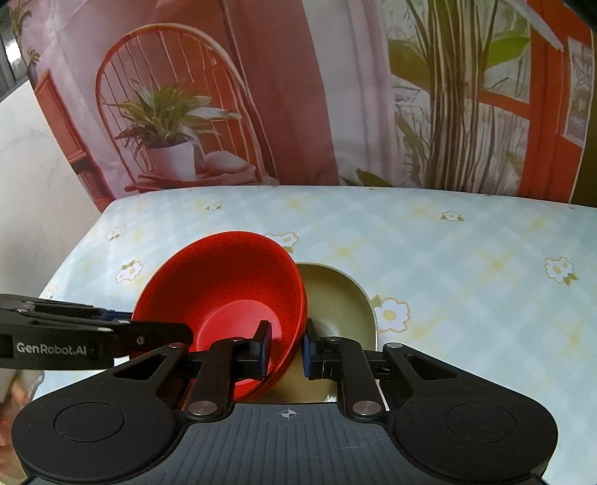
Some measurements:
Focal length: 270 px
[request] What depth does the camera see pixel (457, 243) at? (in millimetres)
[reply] Pixel (457, 243) has a depth from the camera of 234 mm.
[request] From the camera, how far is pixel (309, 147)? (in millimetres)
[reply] From where the picture was taken, pixel (309, 147) is about 403 mm away.
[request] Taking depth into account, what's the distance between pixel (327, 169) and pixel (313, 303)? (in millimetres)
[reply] Between pixel (327, 169) and pixel (313, 303), the distance is 296 mm.
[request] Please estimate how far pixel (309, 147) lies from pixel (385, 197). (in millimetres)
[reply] Between pixel (309, 147) and pixel (385, 197), the distance is 156 mm.
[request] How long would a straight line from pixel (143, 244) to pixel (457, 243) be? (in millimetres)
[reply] Measured point to point, pixel (143, 244) and pixel (457, 243) are 391 mm apart.
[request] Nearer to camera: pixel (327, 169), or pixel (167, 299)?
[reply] Comparing pixel (327, 169) with pixel (167, 299), the nearer to the camera is pixel (167, 299).
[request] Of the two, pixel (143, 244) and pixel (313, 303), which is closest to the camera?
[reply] Of pixel (143, 244) and pixel (313, 303), the shallower in depth is pixel (313, 303).
